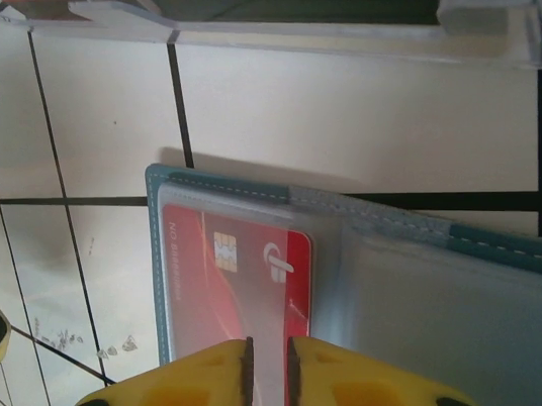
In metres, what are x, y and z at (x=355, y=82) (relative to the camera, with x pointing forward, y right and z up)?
(0.093, 0.019, 0.028)

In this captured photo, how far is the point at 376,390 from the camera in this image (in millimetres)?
70

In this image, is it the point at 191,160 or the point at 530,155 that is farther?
the point at 191,160

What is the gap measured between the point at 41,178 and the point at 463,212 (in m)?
0.206

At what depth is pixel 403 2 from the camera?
69 mm

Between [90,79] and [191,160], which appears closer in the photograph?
[191,160]

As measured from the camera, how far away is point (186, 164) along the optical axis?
0.135 m

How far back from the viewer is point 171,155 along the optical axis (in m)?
0.139

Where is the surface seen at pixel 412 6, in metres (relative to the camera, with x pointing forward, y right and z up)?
(0.069, 0.024, 0.033)

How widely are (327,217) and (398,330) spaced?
0.096 feet

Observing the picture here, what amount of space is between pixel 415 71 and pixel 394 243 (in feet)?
0.120

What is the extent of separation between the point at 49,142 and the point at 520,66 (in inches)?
7.82

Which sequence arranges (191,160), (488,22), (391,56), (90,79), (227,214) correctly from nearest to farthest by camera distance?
1. (488,22)
2. (391,56)
3. (227,214)
4. (191,160)
5. (90,79)

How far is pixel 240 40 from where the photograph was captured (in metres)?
0.107

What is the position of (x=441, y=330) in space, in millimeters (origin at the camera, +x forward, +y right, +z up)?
(81, 35, -26)

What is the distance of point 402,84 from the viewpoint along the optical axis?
8.7cm

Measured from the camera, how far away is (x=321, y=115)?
0.100m

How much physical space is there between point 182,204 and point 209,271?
2.2 cm

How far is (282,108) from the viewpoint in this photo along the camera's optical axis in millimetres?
107

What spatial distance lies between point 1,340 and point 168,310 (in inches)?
2.76

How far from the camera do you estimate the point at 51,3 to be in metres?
0.135

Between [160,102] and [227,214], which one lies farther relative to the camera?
[160,102]

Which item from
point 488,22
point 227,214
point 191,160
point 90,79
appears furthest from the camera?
point 90,79
